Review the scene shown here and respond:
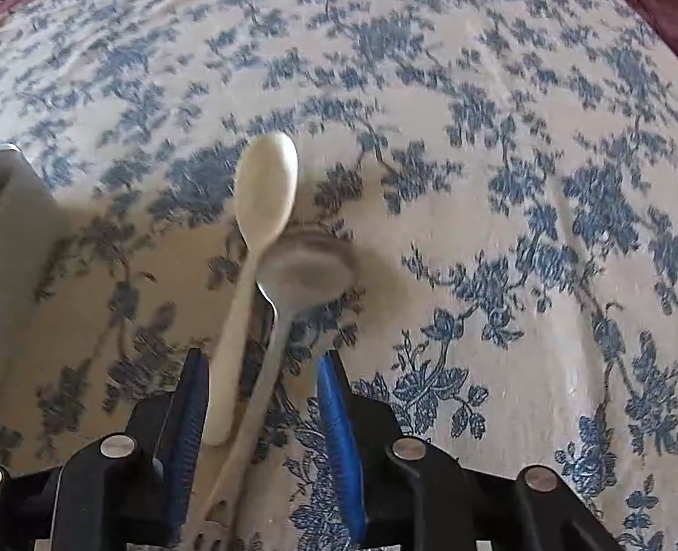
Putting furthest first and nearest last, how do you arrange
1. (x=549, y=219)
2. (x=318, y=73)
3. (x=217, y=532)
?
(x=318, y=73)
(x=549, y=219)
(x=217, y=532)

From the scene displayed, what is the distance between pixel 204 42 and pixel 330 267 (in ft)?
0.851

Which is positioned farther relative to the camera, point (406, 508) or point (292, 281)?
point (292, 281)

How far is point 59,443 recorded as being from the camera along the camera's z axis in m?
0.156

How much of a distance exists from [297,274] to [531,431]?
0.400 ft

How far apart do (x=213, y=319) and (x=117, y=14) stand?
0.433 meters

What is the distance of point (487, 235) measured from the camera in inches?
8.24

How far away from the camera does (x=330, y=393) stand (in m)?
0.109

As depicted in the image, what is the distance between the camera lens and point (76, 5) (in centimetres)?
44.8

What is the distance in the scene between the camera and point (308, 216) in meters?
0.219

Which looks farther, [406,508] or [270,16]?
[270,16]

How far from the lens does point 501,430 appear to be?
159 mm

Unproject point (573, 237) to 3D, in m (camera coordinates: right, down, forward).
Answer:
(0.123, -0.018, 0.206)

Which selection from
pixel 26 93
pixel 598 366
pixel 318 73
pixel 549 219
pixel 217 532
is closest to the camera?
pixel 217 532

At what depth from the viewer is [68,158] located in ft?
0.844

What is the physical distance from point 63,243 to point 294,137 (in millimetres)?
150

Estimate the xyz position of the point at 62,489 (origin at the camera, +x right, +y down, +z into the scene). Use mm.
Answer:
(-44, 36, 56)

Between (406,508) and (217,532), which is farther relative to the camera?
(217,532)

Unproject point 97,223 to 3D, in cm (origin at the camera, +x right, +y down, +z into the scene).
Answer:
(-13.6, -2.9, 22.3)

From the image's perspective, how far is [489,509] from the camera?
0.070m

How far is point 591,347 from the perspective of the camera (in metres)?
0.175

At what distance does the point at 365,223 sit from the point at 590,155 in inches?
6.20

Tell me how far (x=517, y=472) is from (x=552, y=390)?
0.038 meters
